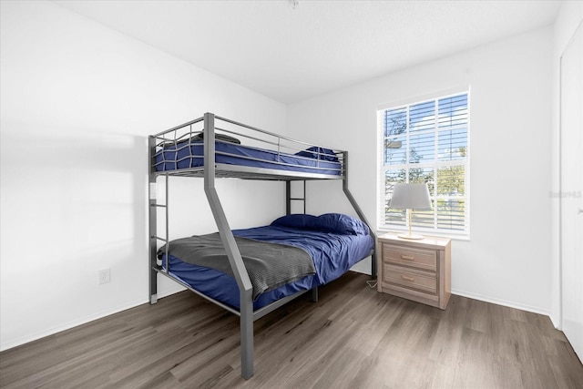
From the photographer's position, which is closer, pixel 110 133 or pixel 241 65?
pixel 110 133

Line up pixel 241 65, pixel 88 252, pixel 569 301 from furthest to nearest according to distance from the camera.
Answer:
1. pixel 241 65
2. pixel 88 252
3. pixel 569 301

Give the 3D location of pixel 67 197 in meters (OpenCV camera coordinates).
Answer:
(-1.78, 0.02, 2.01)

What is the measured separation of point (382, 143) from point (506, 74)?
51.8 inches

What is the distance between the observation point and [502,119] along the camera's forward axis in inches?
94.1

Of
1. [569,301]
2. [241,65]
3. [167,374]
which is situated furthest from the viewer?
[241,65]

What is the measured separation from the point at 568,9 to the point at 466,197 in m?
1.59

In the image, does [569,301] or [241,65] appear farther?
[241,65]

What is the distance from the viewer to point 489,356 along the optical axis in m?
1.64

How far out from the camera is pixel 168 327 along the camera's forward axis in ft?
6.61

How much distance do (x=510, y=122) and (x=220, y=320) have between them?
3.14 metres

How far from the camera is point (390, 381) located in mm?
1429

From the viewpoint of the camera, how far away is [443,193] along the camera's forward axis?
2.83 m

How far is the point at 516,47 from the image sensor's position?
2.33m

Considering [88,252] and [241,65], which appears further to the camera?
[241,65]

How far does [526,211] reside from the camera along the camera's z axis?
2289 millimetres

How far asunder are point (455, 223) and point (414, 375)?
71.1 inches

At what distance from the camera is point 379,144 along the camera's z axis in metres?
3.25

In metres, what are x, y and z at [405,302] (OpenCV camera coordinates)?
(1.10, 1.04, 2.43)

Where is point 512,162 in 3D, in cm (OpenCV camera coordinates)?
(205, -30, 235)

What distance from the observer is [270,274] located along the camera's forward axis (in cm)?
164

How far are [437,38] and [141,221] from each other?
332 centimetres

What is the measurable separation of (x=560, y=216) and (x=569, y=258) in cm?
37
